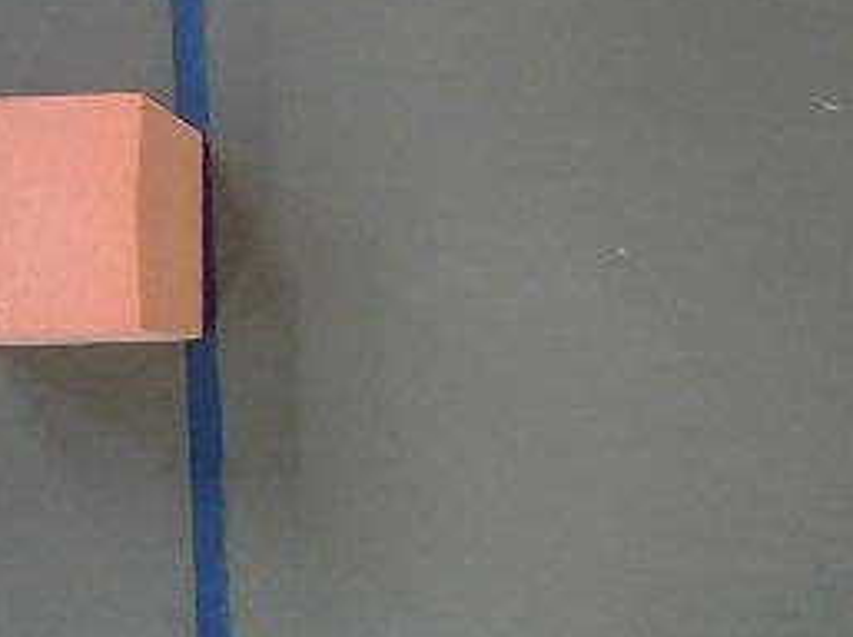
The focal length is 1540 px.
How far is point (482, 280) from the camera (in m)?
0.439
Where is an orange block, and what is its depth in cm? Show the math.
Position in the image: (51, 204)
Edge pixels: (53, 97), (53, 343)
Span in pixels = 343 - 97 = 246 px
Physical span ≈ 6.2 cm
Depth = focal length × physical span / span in pixels = 1540 × 6.2 / 246 = 38.8 cm
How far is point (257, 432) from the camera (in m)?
0.438
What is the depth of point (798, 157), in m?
0.438
